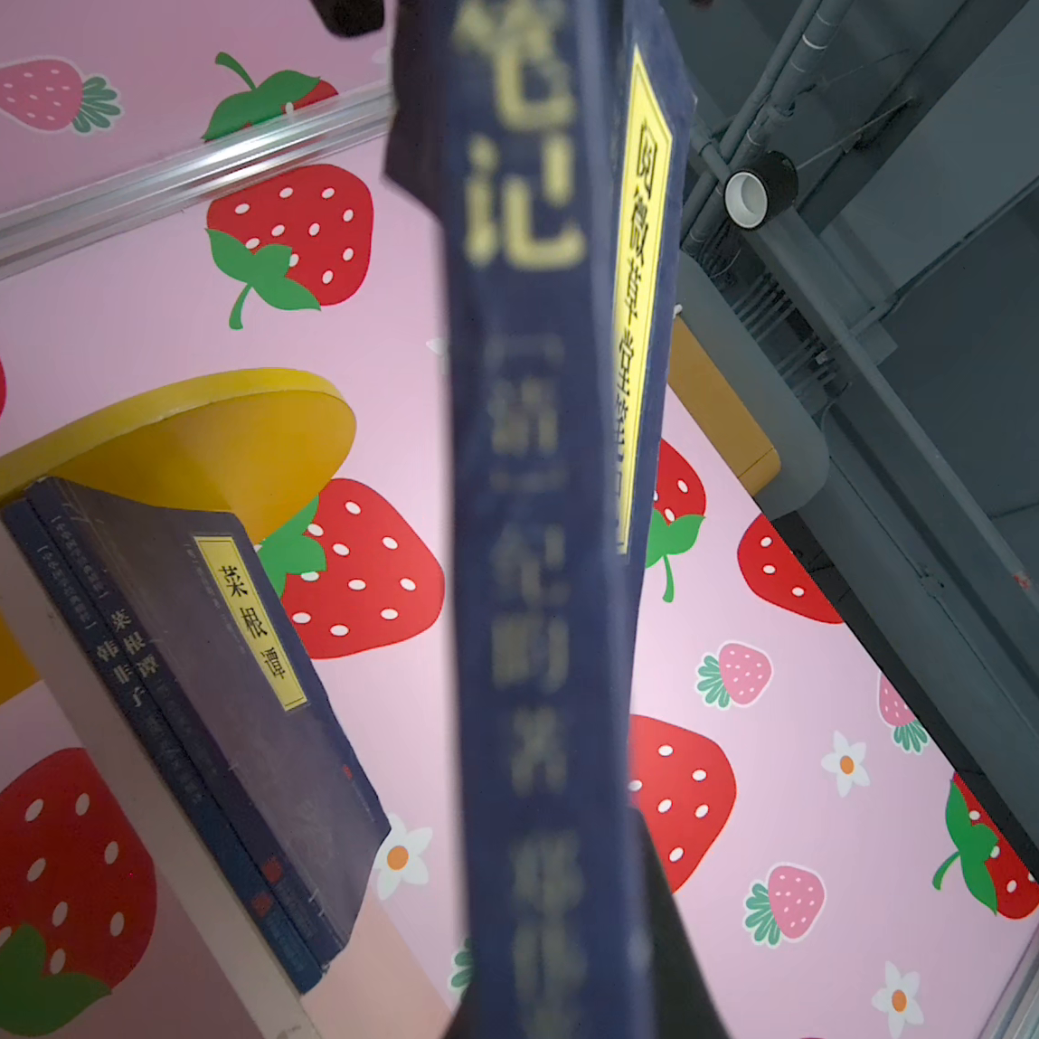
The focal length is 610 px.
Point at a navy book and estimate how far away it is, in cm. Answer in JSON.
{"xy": [303, 969], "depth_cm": 19.7}
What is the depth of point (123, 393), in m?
0.593
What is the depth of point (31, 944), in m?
0.470
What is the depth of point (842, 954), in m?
0.635
